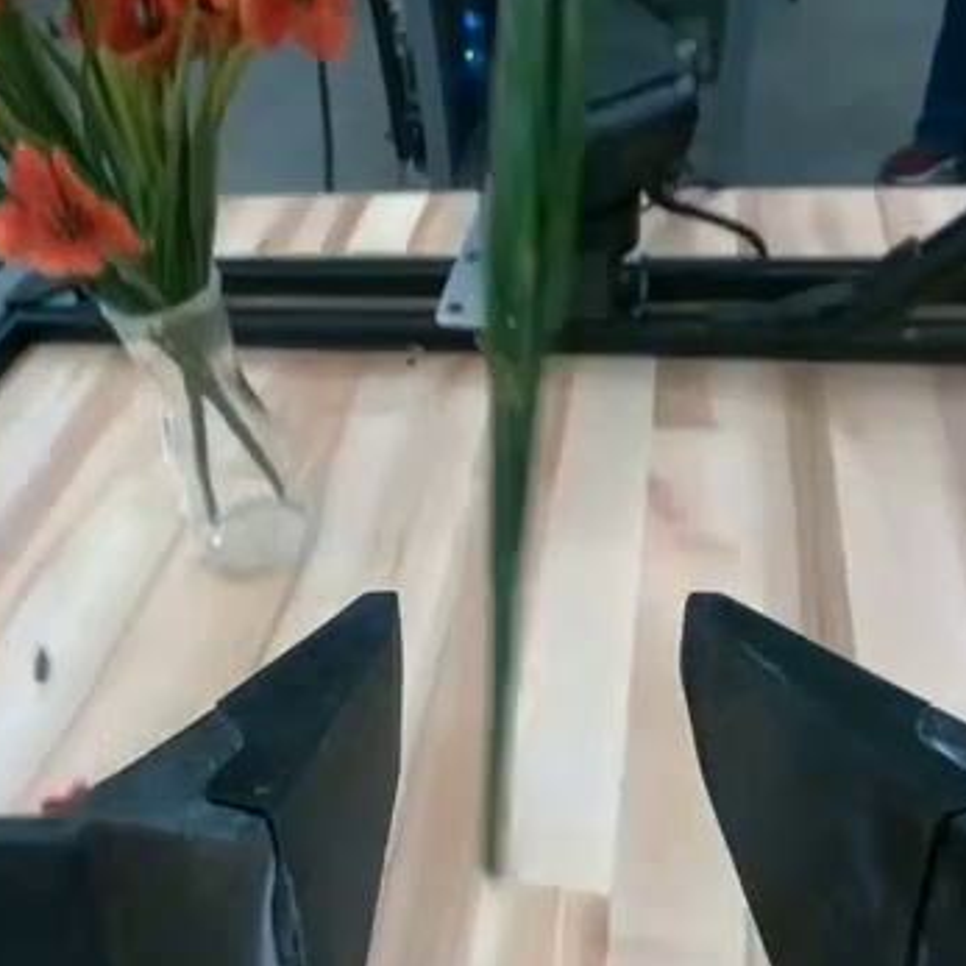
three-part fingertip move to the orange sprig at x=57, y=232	Left: 109 mm, then up: 38 mm, then forward: 130 mm.
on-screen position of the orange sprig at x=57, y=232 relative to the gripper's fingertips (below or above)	Above.
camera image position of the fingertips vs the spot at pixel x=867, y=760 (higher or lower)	Higher.
